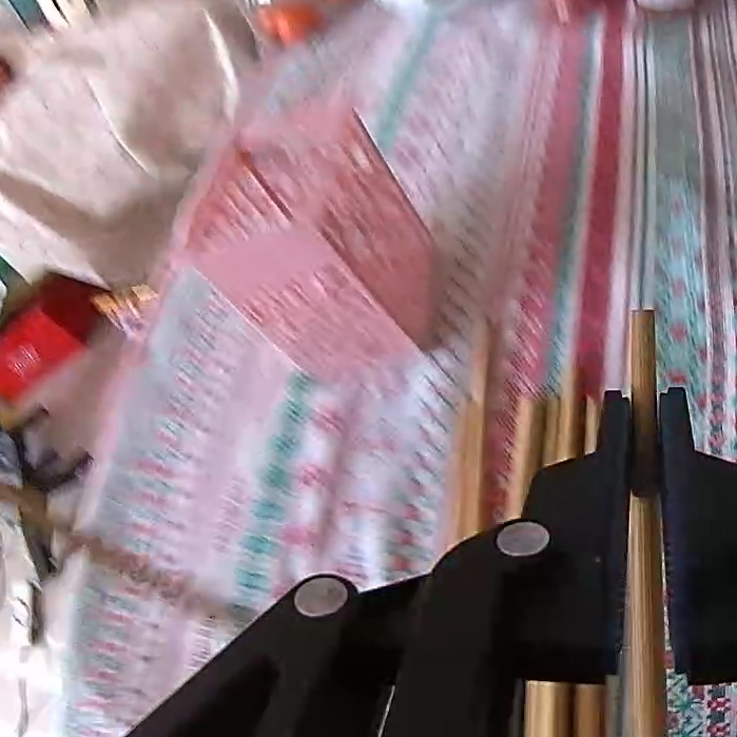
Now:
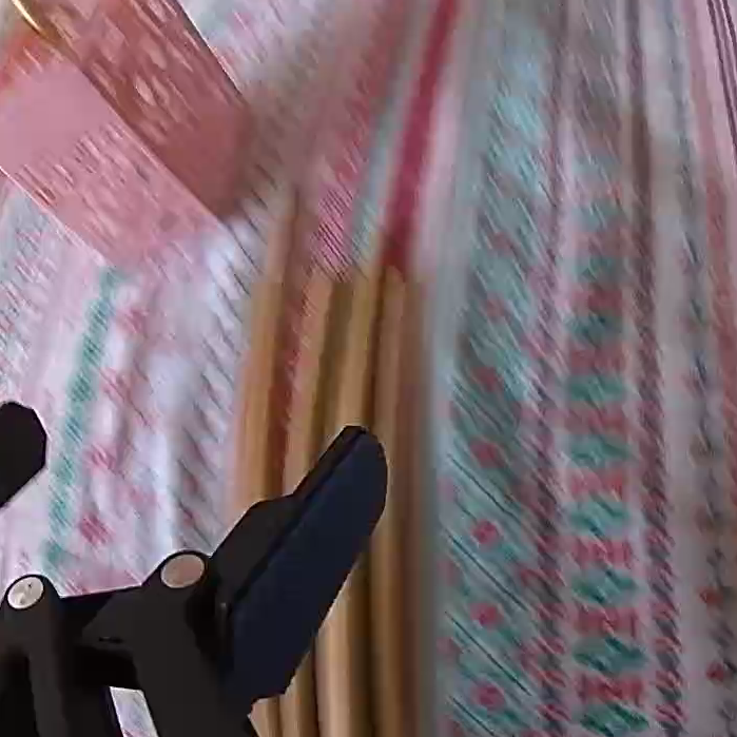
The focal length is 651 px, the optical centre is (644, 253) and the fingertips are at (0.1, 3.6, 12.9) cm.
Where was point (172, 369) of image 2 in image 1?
[378, 467]
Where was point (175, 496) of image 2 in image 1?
[385, 571]
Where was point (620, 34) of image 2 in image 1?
out of view
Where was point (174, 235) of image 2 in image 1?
[375, 357]
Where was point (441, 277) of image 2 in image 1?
[627, 404]
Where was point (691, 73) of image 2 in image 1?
out of view
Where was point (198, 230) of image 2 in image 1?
[400, 355]
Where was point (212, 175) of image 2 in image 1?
[414, 308]
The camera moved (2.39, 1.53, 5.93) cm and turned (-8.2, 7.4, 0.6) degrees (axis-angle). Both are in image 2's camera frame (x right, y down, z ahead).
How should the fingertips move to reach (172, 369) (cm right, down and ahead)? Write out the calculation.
Match in image 1: (378, 467)
Lens distortion: too large to triangulate
Depth by eye: about 18.6 cm
Right of the camera: about -17.0 cm
Down from the camera: about 4.2 cm
Offset = (right, down, depth) - fingertips = (-17.0, 4.2, 18.6) - (0.1, 3.6, 12.9) = (-17.1, 0.6, 5.7) cm
Is that point where the fingertips would close? no
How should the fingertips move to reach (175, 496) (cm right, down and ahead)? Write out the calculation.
Match in image 1: (385, 571)
Lens distortion: too large to triangulate
Depth by eye: about 16.2 cm
Right of the camera: about -15.5 cm
Down from the camera: about 8.0 cm
Offset = (right, down, depth) - fingertips = (-15.5, 8.0, 16.2) - (0.1, 3.6, 12.9) = (-15.6, 4.4, 3.3) cm
Is that point where the fingertips would close? no
